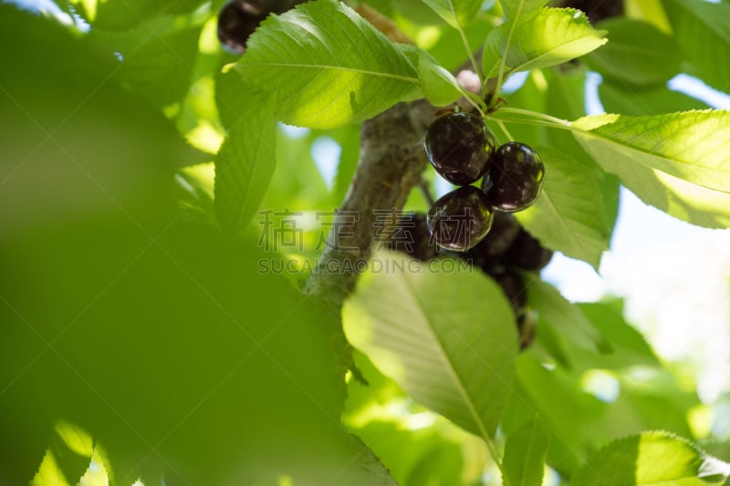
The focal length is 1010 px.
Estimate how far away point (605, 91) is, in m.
0.544
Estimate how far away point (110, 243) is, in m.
0.190
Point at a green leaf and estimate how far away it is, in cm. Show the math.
Pixel: (438, 336)
Opposite edges: (367, 273), (505, 400)
Size in the image = sqrt((505 - 367)**2 + (400 - 273)**2) = 188 px
Physical size ~ 5.0 cm
Distance = focal length * physical size / size in the image = 1010 * 5.0 / 188 = 26.9 cm
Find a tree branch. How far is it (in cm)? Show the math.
Pixel: (372, 194)
Opposite edges: (325, 298), (422, 99)
Size in the image = sqrt((422 - 325)**2 + (298 - 99)**2) = 221 px
Physical size ~ 9.0 cm
Distance = focal length * physical size / size in the image = 1010 * 9.0 / 221 = 41.1 cm
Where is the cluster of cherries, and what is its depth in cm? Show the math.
Pixel: (482, 209)
Opposite edges: (453, 114), (522, 347)
Size in the image = sqrt((522 - 453)**2 + (347 - 114)**2) = 243 px
Physical size ~ 8.4 cm
Distance = focal length * physical size / size in the image = 1010 * 8.4 / 243 = 34.9 cm
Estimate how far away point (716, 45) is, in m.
0.503
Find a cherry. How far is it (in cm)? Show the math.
Pixel: (459, 147)
Opposite edges: (447, 114), (473, 181)
Size in the image = sqrt((473 - 447)**2 + (181 - 114)**2) = 72 px
Physical size ~ 2.5 cm
Distance = focal length * physical size / size in the image = 1010 * 2.5 / 72 = 35.1 cm
